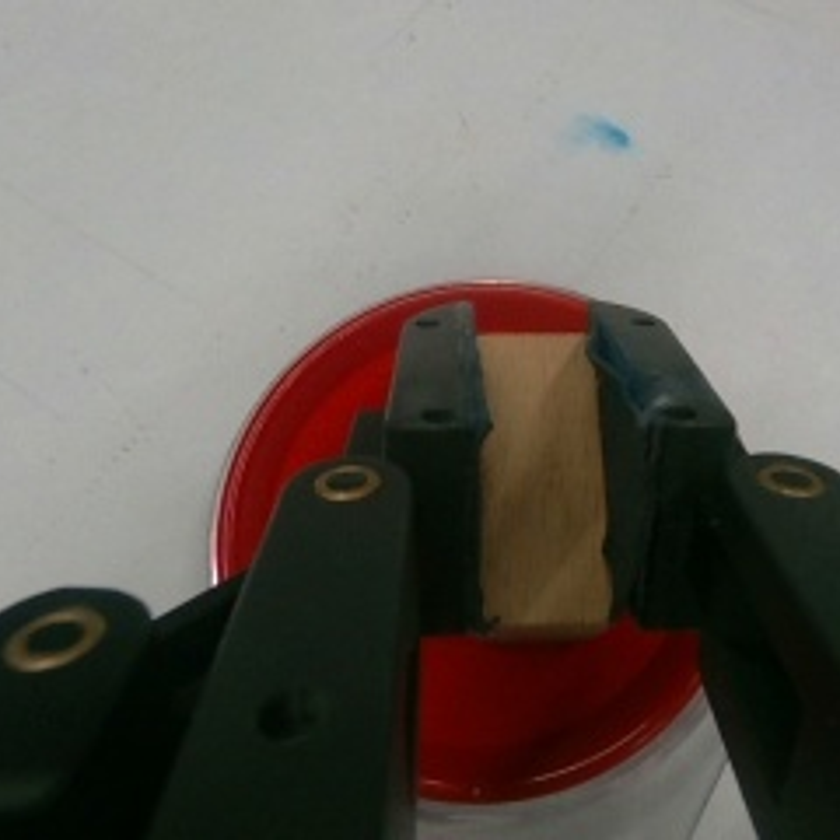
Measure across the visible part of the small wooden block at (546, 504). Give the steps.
True size ≈ 3.8 cm
Edge pixels: (546, 334), (546, 638)
Apparent size = 638 − 334 = 304 px
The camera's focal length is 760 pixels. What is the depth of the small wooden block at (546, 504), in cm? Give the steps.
Depth = focal length × true size / apparent size = 760 × 3.8 / 304 = 9.5 cm
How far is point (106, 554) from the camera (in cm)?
12.5
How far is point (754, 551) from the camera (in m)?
0.07
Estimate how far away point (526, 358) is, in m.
0.10
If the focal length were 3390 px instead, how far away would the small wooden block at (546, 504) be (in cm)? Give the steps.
Depth = focal length × true size / apparent size = 3390 × 3.8 / 304 = 42.4 cm
